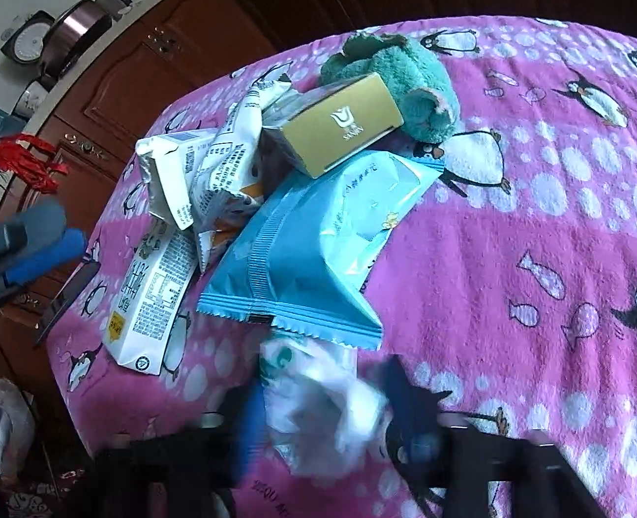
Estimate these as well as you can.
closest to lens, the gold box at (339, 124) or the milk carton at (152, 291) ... the gold box
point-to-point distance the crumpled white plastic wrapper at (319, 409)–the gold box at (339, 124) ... 4.3 inches
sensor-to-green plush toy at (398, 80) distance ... 5.2 inches
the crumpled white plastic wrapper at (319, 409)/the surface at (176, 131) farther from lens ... the surface at (176, 131)
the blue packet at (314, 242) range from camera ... 4.1 inches
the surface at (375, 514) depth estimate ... 3.3 inches
